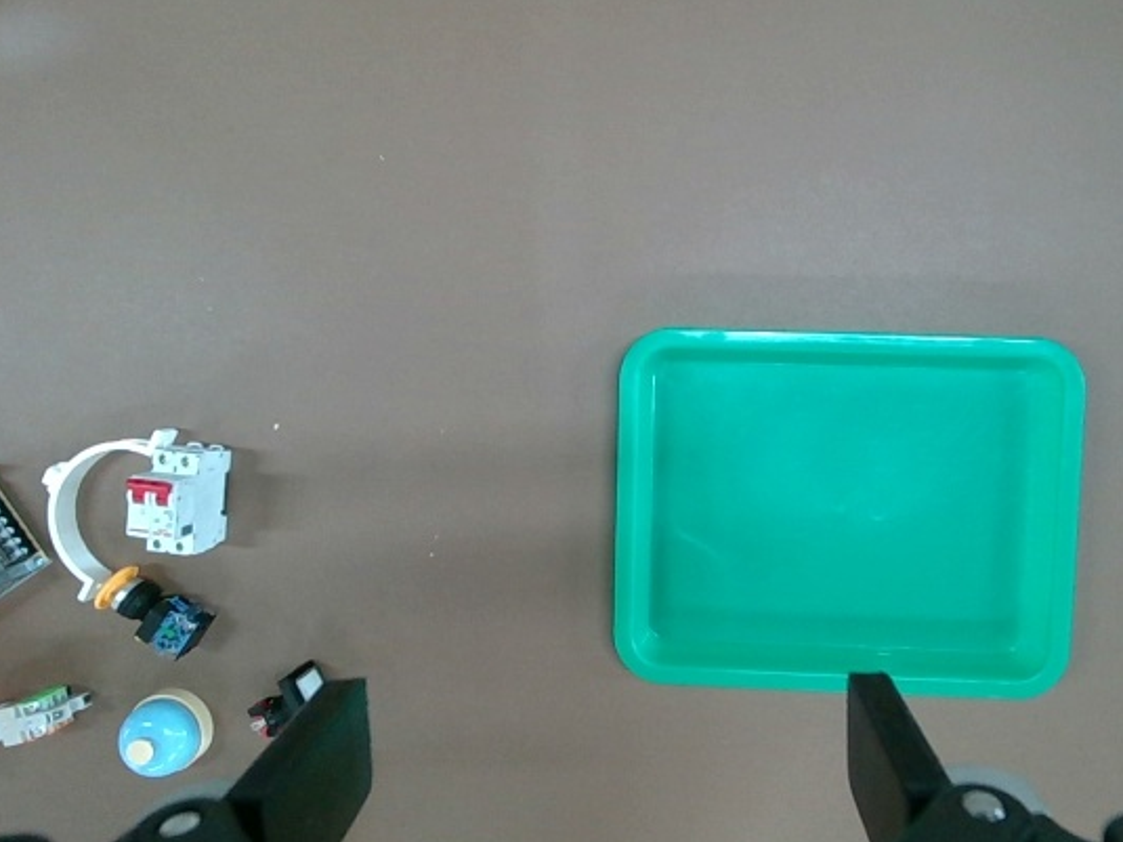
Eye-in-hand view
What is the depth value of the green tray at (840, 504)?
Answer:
61.1 cm
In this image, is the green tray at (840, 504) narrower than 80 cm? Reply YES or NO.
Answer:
YES
